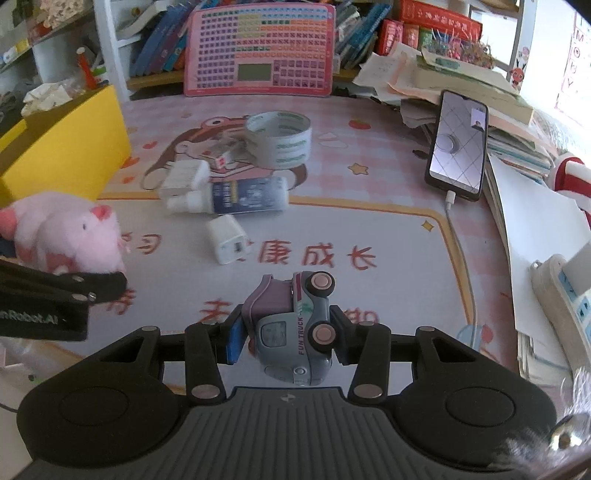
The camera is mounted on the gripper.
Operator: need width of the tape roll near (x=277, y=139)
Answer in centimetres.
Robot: roughly 7.8 cm
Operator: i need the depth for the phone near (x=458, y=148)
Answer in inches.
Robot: roughly 11.1 in
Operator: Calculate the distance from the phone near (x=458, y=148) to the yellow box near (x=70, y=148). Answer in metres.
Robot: roughly 0.466 m
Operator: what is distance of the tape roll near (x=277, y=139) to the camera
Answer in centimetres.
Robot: roughly 28.8 cm
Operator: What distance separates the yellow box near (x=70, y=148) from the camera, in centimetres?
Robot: roughly 22.6 cm
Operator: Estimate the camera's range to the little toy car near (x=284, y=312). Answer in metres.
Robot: roughly 0.121 m
